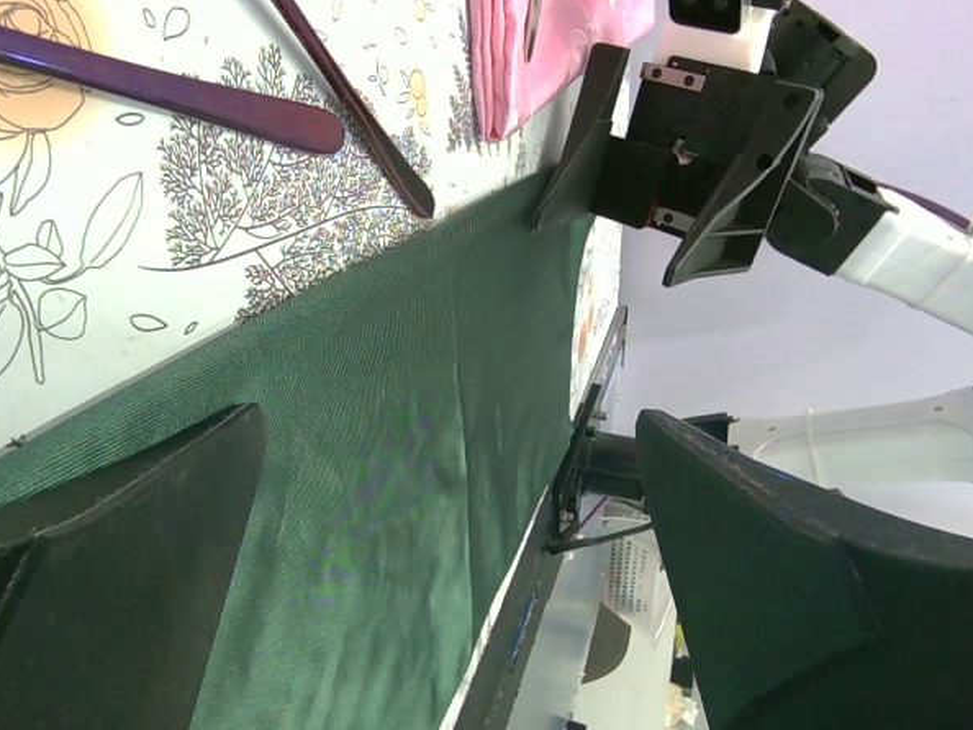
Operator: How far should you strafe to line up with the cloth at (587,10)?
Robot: right 8.3 cm
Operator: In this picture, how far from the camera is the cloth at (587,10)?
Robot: 39.7 cm
